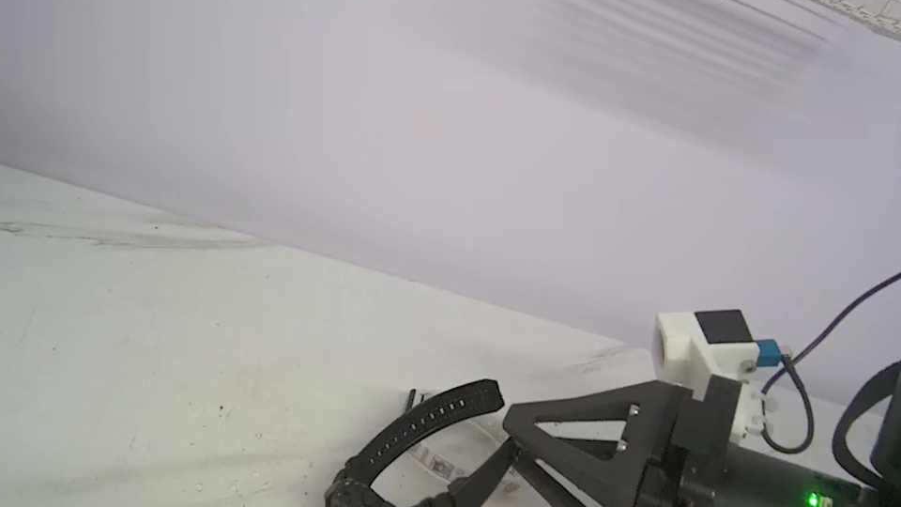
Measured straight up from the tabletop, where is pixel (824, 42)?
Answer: Roughly 29.6 centimeters.
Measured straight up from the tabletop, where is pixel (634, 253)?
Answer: Roughly 8.2 centimeters.
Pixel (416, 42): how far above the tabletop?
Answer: Roughly 18.9 centimeters.
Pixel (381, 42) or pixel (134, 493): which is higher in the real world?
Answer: Pixel (381, 42).
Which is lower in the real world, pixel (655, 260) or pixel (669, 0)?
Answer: Pixel (655, 260).
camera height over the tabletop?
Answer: Roughly 28.4 centimeters.
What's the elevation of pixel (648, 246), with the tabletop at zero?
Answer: Roughly 9.3 centimeters.
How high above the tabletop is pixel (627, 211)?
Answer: Roughly 11.7 centimeters.
